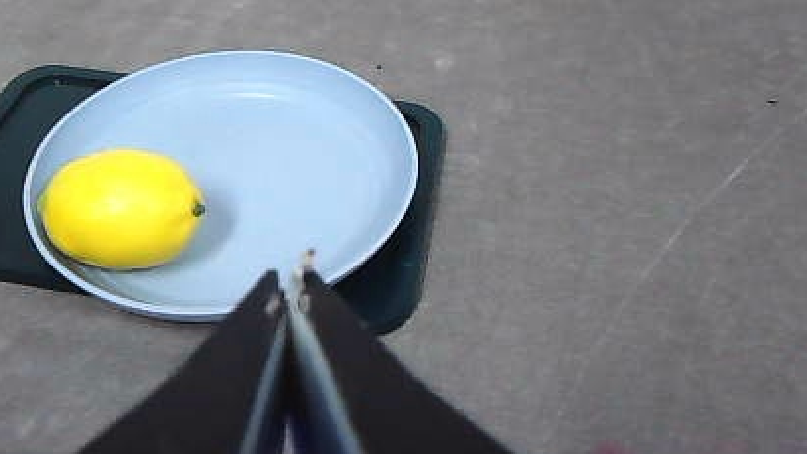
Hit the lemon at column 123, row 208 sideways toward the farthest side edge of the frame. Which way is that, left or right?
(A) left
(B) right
B
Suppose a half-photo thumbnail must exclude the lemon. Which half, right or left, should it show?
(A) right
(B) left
A
